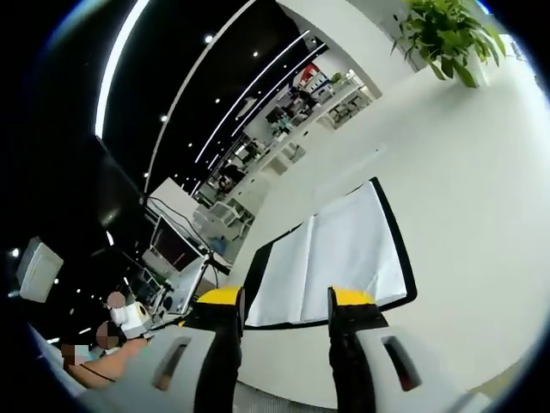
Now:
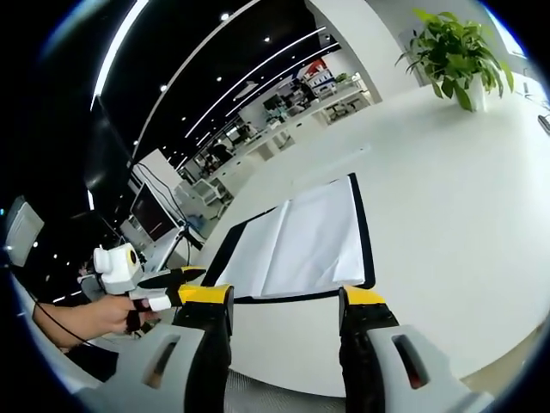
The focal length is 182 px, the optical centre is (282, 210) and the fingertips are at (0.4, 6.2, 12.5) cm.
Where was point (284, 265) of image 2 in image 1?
[321, 286]
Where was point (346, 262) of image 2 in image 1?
[386, 277]
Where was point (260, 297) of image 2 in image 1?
[299, 322]
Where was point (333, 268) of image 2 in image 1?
[374, 284]
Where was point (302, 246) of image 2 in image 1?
[336, 264]
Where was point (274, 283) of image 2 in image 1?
[313, 306]
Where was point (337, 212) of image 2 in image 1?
[366, 222]
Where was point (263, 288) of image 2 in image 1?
[301, 313]
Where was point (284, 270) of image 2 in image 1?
[322, 292]
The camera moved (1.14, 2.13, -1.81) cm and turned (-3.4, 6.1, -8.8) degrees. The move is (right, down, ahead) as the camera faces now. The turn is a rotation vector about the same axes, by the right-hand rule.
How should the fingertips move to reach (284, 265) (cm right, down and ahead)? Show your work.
Same point in image 1: (321, 286)
Lens distortion: too large to triangulate
Estimated depth ≈ 32.9 cm
Right of the camera ≈ 0.4 cm
Down from the camera ≈ 10.3 cm
From the fingertips = (right, down, depth) − fingertips = (0.4, 10.3, 32.9) − (0.4, 6.2, 12.5) = (0.0, 4.1, 20.4) cm
Between the fingers? no
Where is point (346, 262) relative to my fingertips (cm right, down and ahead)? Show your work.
Same point in image 1: (386, 277)
Lens distortion: too large to triangulate
Estimated depth ≈ 24.5 cm
Right of the camera ≈ 9.3 cm
Down from the camera ≈ 7.6 cm
From the fingertips = (right, down, depth) − fingertips = (9.3, 7.6, 24.5) − (0.4, 6.2, 12.5) = (8.9, 1.4, 12.0) cm
Between the fingers? no
